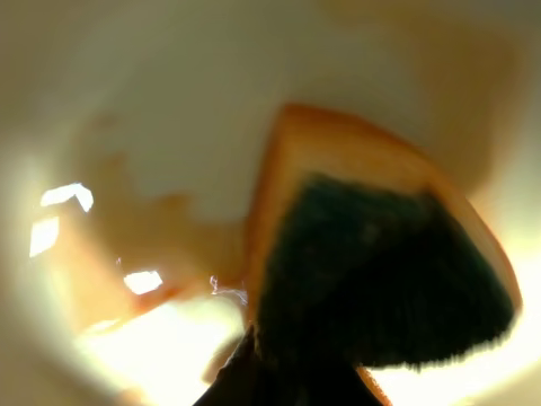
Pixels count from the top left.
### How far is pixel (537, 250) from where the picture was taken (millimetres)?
106

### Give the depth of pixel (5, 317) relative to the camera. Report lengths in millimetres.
86

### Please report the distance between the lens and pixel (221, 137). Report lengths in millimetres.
80

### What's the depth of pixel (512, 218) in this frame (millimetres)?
100

